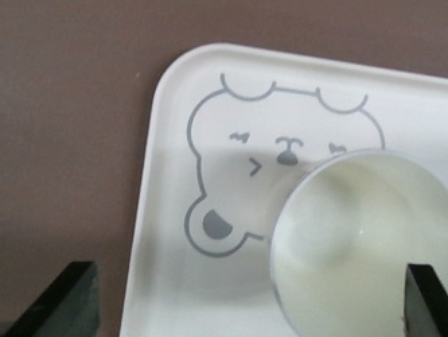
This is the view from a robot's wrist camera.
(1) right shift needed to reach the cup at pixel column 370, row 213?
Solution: Yes.
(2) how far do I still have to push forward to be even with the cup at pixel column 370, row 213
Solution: 106 mm.
